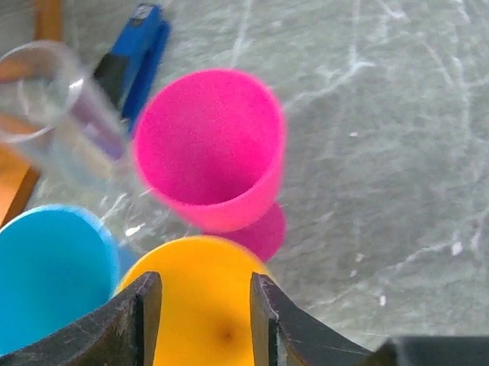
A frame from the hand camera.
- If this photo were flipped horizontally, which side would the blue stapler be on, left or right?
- right
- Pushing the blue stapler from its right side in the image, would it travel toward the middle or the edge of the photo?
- the edge
